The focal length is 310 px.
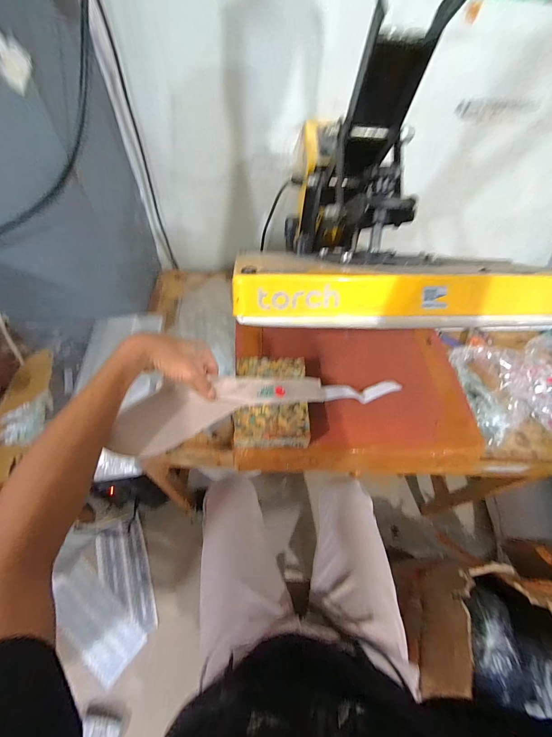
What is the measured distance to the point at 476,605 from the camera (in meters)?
0.73

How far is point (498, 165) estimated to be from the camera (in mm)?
664

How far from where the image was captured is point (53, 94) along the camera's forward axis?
0.41 meters

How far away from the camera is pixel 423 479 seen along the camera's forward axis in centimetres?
131.3

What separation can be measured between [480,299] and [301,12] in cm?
56.6

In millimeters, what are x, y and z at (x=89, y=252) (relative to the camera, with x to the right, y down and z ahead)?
(-354, -219, 588)

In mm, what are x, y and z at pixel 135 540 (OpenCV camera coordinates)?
(-515, 632, 1137)

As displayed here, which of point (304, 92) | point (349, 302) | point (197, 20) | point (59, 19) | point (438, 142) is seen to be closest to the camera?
point (349, 302)

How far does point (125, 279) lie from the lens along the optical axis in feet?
2.17

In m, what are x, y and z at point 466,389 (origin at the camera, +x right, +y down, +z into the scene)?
(0.404, 0.045, 0.656)

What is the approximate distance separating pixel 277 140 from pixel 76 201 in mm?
402

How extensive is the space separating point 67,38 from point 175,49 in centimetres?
16.3

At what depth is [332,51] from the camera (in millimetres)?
526

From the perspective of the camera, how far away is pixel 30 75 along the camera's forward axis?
37.0 cm

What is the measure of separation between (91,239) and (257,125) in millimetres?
391

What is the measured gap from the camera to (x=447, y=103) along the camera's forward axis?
0.61 m

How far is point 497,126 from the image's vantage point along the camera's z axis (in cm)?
61.5

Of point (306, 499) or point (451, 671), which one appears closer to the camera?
point (451, 671)

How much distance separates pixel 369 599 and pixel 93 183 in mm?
860

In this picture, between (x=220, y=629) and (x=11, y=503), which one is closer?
(x=11, y=503)

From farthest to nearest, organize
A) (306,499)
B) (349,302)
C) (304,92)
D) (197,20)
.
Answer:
(306,499), (304,92), (197,20), (349,302)

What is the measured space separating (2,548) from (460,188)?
99.8 centimetres

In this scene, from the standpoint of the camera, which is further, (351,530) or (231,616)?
(351,530)
